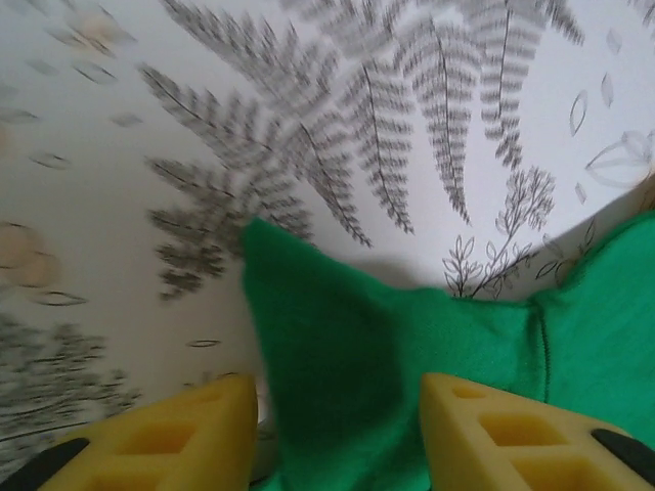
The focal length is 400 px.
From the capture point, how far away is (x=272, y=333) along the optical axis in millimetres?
99

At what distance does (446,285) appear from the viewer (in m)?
0.113

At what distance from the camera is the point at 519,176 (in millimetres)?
117

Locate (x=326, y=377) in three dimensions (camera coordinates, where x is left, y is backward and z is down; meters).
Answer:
(0.001, -0.102, 0.034)

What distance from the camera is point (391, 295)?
0.105 meters

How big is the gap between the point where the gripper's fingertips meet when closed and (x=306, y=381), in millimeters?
11

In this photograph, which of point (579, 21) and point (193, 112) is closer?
point (193, 112)

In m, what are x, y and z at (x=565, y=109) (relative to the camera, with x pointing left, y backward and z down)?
(-0.071, -0.120, -0.041)

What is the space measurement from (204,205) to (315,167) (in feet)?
0.096

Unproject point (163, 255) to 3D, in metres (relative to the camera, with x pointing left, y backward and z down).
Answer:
(0.040, -0.094, 0.002)

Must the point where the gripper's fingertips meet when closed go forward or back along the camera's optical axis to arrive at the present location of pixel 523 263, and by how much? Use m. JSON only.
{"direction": "forward", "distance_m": 0.025}

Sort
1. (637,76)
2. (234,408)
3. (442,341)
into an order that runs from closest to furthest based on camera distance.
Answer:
1. (234,408)
2. (442,341)
3. (637,76)

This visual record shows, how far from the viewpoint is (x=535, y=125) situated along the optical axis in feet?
0.386

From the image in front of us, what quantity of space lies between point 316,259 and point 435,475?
0.180 ft

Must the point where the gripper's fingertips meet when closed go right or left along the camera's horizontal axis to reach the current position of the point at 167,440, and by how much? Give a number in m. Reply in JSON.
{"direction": "left", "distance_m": 0.032}

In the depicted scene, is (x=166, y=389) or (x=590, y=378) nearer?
(x=166, y=389)

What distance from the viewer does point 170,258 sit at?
0.094 m

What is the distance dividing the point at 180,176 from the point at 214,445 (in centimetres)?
5.9

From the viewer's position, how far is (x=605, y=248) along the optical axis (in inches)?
4.72

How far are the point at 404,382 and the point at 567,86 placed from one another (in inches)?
3.96

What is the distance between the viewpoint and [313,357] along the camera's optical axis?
10.1 centimetres

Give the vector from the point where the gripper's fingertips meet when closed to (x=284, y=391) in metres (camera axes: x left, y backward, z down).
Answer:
(0.014, -0.006, 0.002)

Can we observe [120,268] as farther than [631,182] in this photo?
No

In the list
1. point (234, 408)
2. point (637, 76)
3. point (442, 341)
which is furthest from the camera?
point (637, 76)

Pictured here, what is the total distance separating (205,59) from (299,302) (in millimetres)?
63

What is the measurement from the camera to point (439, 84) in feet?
0.359

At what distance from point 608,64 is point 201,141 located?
125 mm
